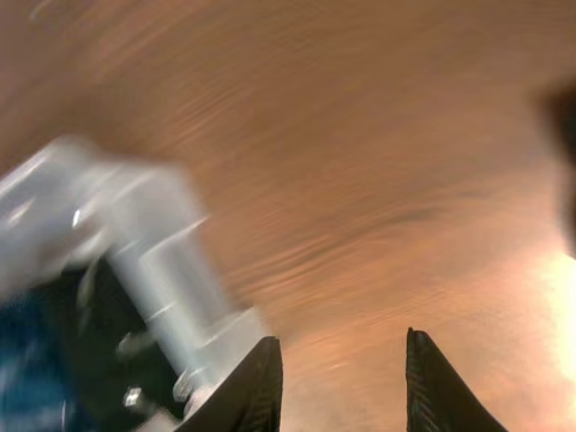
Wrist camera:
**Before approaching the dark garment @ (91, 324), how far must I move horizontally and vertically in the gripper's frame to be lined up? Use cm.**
24.6 centimeters to the left, 20.0 centimeters down.

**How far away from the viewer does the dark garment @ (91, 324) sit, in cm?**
40.2 centimeters.

